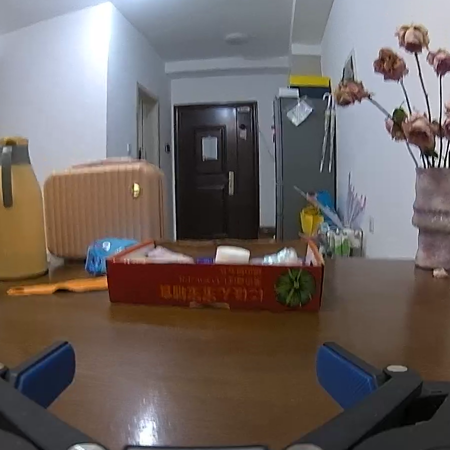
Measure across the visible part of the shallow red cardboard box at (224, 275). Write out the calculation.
True size: about 32.0 cm
Endpoints: (107, 275), (323, 275)
Size in the image = 323 - 107 = 216 px
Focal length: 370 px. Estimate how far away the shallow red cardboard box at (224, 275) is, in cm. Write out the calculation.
Depth = focal length * true size / size in the image = 370 * 32.0 / 216 = 54.8 cm
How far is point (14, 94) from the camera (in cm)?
304.5
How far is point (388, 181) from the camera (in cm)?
169.1
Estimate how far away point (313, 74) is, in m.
3.56
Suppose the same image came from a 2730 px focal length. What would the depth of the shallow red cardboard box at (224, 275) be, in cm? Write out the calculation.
Depth = focal length * true size / size in the image = 2730 * 32.0 / 216 = 404.4 cm
